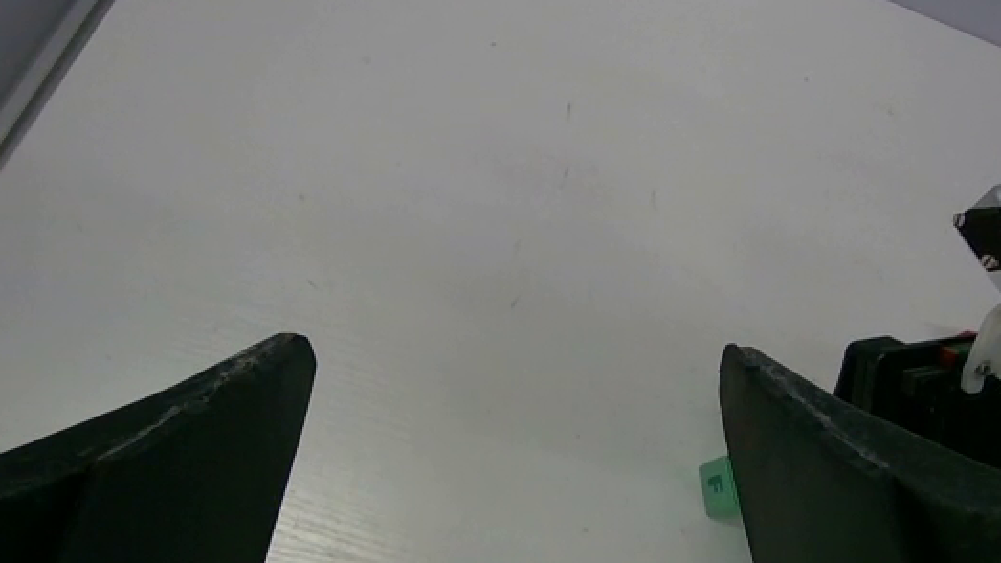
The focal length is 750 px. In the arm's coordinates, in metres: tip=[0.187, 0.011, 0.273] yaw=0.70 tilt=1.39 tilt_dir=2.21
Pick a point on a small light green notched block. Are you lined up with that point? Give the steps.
Small light green notched block: pixel (718, 487)
Spot straight below the gripper: (369, 551)
Offset right in the image ≈ 0.188 m
Offset up in the image ≈ 0.042 m
Image right, in the arm's axes = (cos(yaw), sin(yaw)) = (cos(0.70), sin(0.70)) = (0.765, 0.644)
Image up, in the arm's axes = (-sin(yaw), cos(yaw)) = (-0.644, 0.765)
Move = offset right * image right + offset up * image up = 0.188 * (0.765, 0.644) + 0.042 * (-0.644, 0.765) = (0.117, 0.153) m
New position = tip + move = (0.187, 0.011) + (0.117, 0.153) = (0.304, 0.164) m
Length of the move = sqrt(0.117^2 + 0.153^2) = 0.193 m
Lined up (within 0.02 m)? 0.193 >= 0.02, so no
